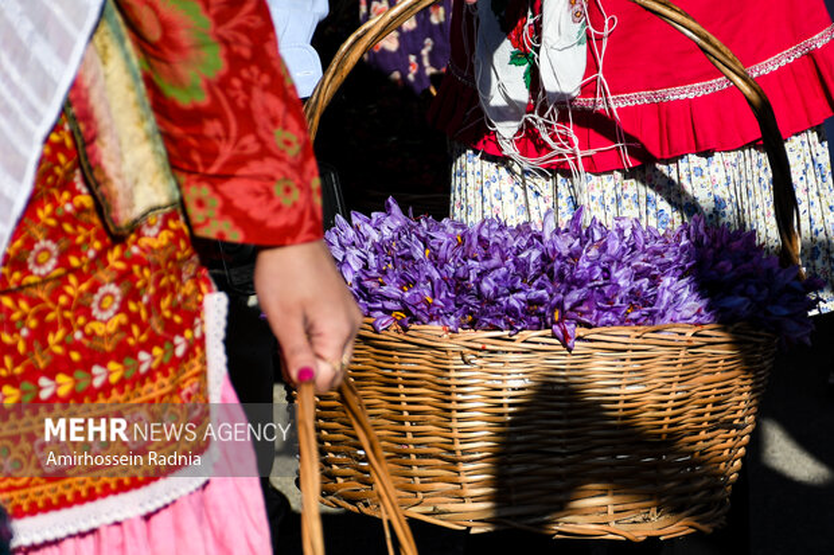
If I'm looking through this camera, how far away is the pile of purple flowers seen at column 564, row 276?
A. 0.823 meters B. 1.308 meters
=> B
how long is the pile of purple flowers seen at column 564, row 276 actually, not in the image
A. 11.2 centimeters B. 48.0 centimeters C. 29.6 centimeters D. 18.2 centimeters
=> B
